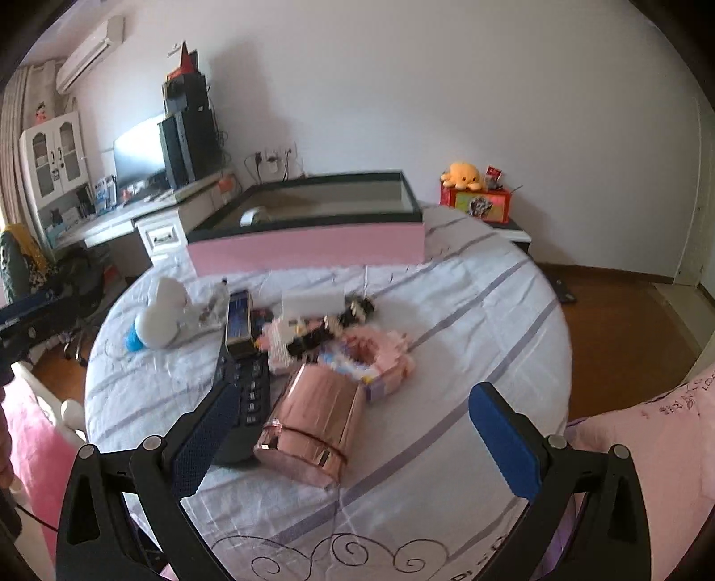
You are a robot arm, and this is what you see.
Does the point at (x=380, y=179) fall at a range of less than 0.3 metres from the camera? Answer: No.
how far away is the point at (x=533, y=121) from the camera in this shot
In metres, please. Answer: Looks like 0.958 metres.
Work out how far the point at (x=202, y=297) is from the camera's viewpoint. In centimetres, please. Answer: It's about 27.1 centimetres away.
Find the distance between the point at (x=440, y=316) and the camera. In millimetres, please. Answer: Approximately 215 millimetres.
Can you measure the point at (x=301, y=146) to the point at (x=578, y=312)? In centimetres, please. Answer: Around 174.3 centimetres, point to point.
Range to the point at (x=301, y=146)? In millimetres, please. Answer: Around 1206 millimetres.
